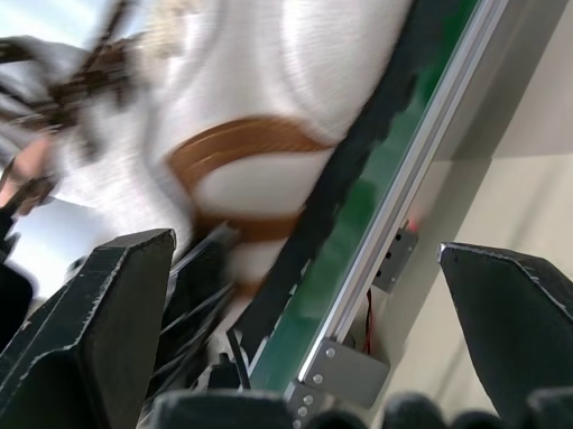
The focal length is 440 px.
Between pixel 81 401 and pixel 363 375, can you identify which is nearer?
pixel 81 401

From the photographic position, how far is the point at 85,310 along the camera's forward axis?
62 mm

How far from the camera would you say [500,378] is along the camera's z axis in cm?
8.1

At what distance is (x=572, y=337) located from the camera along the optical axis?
6.5 cm

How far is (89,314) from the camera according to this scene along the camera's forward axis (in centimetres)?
6.1

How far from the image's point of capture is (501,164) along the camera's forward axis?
13.98 inches

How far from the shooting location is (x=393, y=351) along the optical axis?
0.373 m

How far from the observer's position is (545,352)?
2.75 inches

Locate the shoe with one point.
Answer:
[290,83]

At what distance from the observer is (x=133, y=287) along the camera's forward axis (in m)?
0.074

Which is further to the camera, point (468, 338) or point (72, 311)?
point (468, 338)

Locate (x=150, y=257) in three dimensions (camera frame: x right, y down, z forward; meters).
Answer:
(-0.026, 0.008, 0.085)

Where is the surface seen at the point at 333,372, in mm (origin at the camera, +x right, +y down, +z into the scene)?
(40, 133, 370)

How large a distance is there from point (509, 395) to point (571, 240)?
0.227 meters

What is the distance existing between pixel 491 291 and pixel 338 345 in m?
0.301

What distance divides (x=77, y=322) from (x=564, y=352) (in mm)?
71

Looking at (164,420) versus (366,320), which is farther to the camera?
(366,320)

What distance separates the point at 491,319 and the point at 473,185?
0.316m
